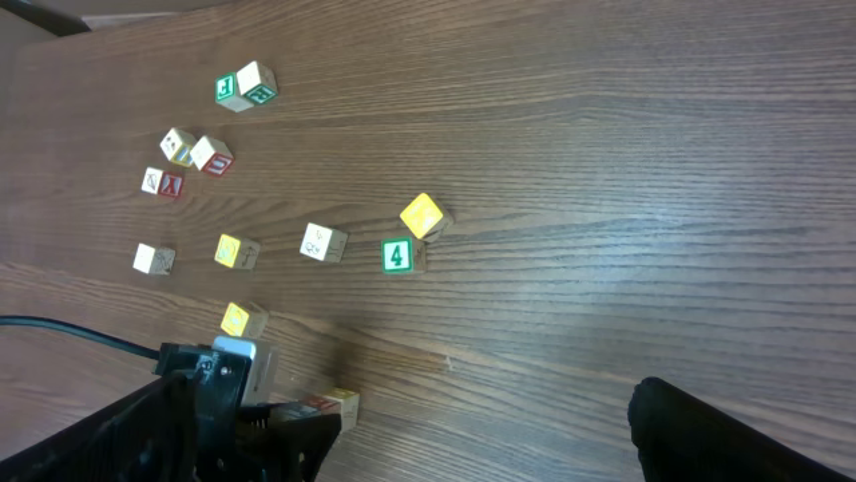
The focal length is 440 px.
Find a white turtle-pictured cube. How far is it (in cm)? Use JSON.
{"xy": [323, 247], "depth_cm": 41.0}
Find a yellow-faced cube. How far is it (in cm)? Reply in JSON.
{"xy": [425, 218], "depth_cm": 36.9}
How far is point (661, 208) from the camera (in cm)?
32.7
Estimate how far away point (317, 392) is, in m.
0.43
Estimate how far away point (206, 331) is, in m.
0.49
